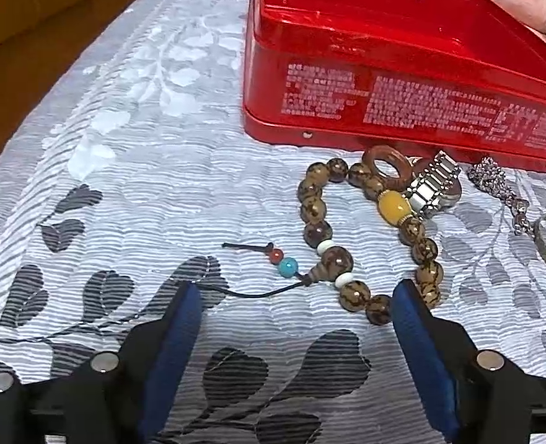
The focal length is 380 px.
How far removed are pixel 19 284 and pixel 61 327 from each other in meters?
0.027

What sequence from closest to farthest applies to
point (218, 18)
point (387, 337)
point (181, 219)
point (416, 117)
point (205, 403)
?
point (205, 403), point (387, 337), point (181, 219), point (416, 117), point (218, 18)

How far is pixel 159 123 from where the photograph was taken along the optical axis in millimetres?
198

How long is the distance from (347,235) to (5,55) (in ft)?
5.053

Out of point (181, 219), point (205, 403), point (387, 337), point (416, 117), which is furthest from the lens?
point (416, 117)

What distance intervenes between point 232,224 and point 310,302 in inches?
1.83

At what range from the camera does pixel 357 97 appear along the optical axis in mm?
177

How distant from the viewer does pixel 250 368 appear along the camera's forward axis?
12.2cm

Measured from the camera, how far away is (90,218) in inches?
5.93

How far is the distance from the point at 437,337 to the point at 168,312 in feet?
0.229

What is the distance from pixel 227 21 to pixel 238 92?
120 mm

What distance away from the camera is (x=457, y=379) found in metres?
0.071

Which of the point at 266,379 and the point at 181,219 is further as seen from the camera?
the point at 181,219

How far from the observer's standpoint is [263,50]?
0.161 metres

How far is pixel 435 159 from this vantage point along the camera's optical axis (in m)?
0.190

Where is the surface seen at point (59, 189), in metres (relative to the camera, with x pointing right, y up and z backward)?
(-0.099, 0.013, -0.157)

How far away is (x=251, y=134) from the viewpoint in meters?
0.199

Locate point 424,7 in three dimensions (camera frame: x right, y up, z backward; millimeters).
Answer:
(160, 226, -335)

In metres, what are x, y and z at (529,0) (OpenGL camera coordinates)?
(0.667, 0.564, -0.700)

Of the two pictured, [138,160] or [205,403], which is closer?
[205,403]

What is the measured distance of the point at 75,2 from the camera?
134.0 cm

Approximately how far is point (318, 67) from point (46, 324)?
157 millimetres

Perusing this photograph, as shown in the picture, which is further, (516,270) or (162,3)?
(162,3)
